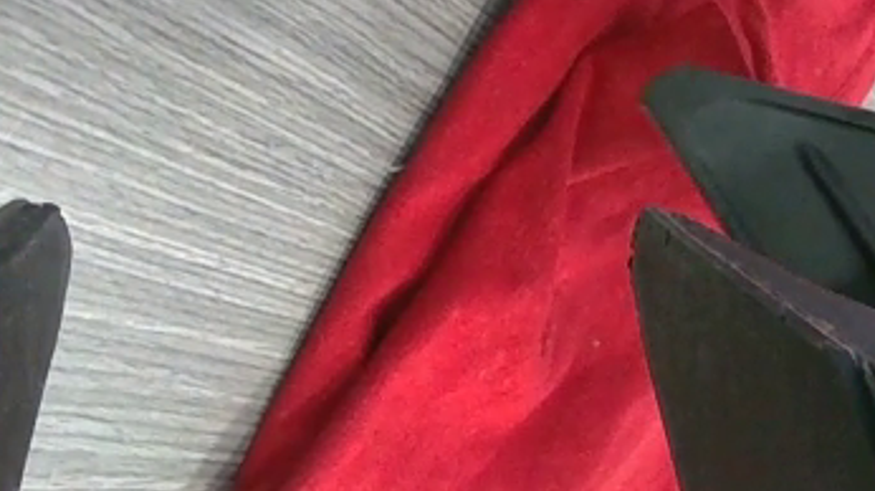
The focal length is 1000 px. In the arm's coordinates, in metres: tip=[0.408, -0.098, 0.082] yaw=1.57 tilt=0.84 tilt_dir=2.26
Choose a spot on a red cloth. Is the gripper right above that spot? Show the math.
Red cloth: pixel (458, 456)
Spot straight below the gripper: (127, 96)
Error right in the image: about 0.086 m
Error up in the image: about -0.129 m
Image right, in the arm's axes = (cos(yaw), sin(yaw)) = (cos(1.57), sin(1.57)) = (0.001, 1.000)
Image up, in the arm's axes = (-sin(yaw), cos(yaw)) = (-1.000, 0.001)
Move = error right * image right + error up * image up = 0.086 * (0.001, 1.000) + (-0.129) * (-1.000, 0.001) = (0.129, 0.086) m
New position = tip + move = (0.408, -0.098) + (0.129, 0.086) = (0.537, -0.012) m
Length of the move = sqrt(0.129^2 + 0.086^2) = 0.155 m
Lined up (within 0.02 m)? 0.155 >= 0.02, so no
